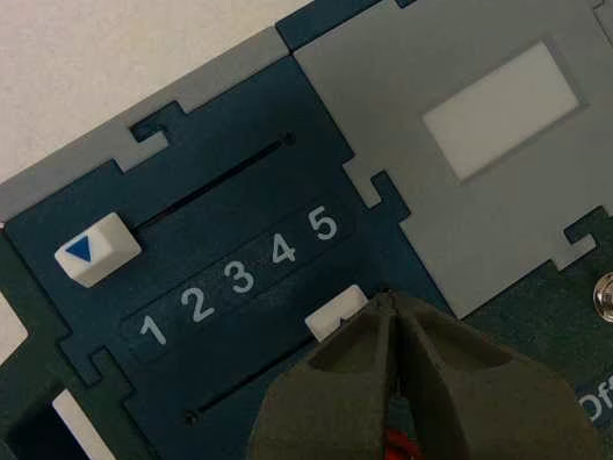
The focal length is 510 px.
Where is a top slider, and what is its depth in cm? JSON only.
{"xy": [96, 250], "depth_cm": 13.2}
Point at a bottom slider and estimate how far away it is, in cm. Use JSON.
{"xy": [336, 309], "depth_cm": 14.8}
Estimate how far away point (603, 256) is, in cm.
16.5
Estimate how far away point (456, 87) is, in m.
0.159
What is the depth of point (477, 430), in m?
0.072
